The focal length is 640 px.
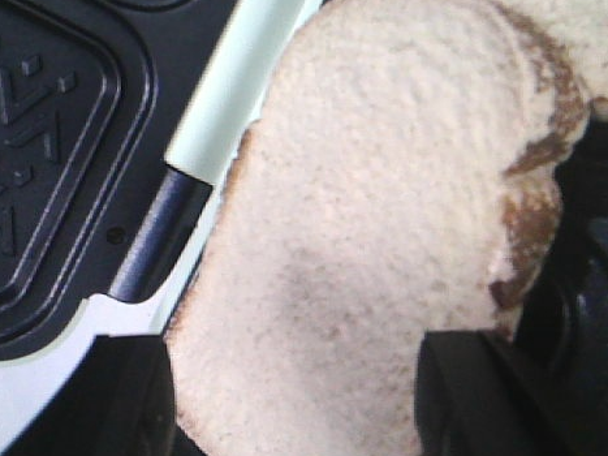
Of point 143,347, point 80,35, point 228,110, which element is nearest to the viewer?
point 143,347

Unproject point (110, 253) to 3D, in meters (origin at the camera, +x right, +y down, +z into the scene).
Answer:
(-0.069, 0.009, 0.227)

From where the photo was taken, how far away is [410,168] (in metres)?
0.135

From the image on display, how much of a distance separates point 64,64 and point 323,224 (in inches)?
4.17

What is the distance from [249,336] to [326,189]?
0.145 ft

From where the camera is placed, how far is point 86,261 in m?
0.224

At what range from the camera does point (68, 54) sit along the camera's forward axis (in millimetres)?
197

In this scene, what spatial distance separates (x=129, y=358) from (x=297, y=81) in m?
0.076

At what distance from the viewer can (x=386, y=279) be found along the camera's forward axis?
138mm

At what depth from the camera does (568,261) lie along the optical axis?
0.135 meters

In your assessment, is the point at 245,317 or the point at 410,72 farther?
the point at 245,317

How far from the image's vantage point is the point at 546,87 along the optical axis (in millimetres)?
118

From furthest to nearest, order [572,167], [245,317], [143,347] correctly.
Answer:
[245,317], [572,167], [143,347]

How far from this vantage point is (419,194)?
0.438ft

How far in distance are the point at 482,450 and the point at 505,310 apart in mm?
38

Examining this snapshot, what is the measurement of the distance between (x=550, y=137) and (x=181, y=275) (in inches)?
5.64

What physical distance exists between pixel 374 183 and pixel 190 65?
0.101 metres

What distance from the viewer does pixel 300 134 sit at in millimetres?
153

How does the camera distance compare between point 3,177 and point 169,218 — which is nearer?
point 3,177

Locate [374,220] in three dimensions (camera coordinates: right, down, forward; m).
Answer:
(0.015, -0.002, 0.140)

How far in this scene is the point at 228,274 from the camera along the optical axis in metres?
0.172

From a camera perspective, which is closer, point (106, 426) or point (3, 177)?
point (106, 426)

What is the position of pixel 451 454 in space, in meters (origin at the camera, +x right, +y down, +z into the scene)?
(0.021, 0.033, 0.096)
